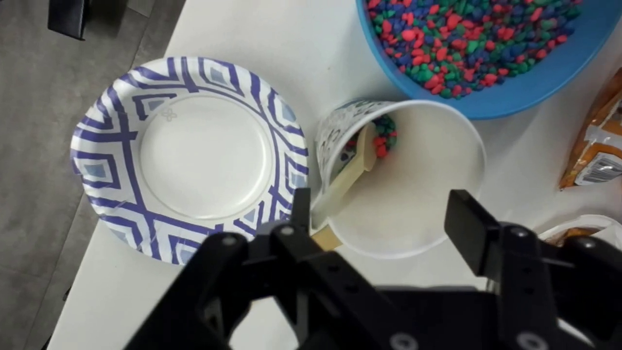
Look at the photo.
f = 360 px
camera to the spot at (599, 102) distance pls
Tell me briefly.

Estimated at 29.7 centimetres.

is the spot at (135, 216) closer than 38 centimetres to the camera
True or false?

true

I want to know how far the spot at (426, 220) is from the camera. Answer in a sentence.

The spot at (426, 220) sits about 21.9 centimetres away.

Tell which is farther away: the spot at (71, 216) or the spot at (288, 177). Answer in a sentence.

The spot at (71, 216) is more distant.

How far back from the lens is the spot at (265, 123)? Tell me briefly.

Roughly 26.5 centimetres from the viewpoint.

